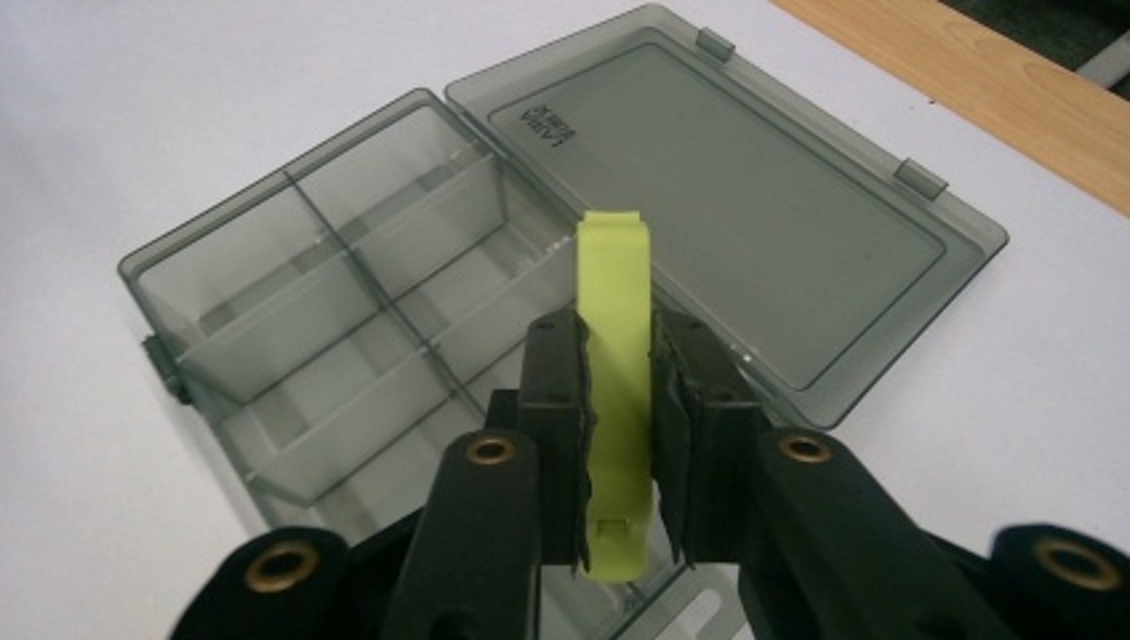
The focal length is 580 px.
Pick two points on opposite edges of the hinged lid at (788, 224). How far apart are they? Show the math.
True span: about 20.9 cm
Opposite edges: (581, 32), (913, 340)
Span in the image = sqrt((913 - 581)^2 + (340 - 32)^2) = 453 px
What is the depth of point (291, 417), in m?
0.21
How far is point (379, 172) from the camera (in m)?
0.23
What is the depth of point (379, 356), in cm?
22.6
